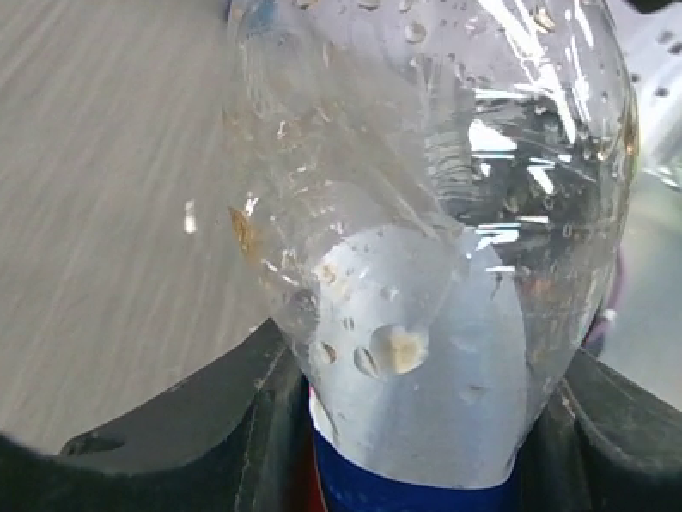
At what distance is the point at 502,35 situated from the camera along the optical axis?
0.077 metres

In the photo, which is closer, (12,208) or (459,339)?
(459,339)

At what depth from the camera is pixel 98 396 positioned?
369 mm

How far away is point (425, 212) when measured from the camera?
0.257 ft

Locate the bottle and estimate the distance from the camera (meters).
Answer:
(435, 143), 0.077 meters

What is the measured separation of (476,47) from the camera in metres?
0.077

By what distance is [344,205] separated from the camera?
0.081m

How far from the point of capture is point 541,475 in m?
0.085

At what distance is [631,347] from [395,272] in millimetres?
513

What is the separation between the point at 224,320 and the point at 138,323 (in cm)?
4.6

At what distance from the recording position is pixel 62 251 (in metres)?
0.418

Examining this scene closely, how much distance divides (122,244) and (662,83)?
31.9 cm

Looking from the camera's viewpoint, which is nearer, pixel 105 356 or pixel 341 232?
pixel 341 232

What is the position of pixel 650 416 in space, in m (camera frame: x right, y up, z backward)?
(0.034, -0.018, -0.080)

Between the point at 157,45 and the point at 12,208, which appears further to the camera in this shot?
the point at 157,45

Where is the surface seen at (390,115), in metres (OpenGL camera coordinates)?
(0.005, 0.015, -0.078)

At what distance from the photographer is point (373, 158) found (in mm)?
79
